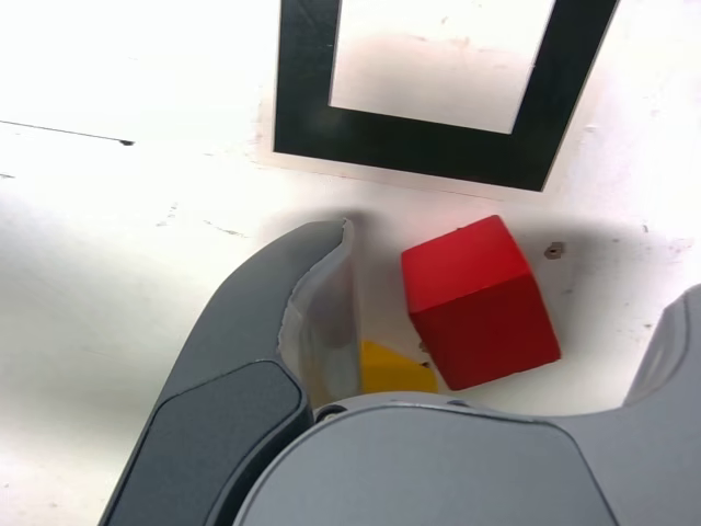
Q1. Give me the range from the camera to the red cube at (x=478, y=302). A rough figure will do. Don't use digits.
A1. Thirteen centimetres

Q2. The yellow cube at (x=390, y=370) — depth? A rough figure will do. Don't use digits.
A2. Nineteen centimetres

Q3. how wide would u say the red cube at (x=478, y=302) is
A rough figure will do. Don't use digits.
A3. Four centimetres

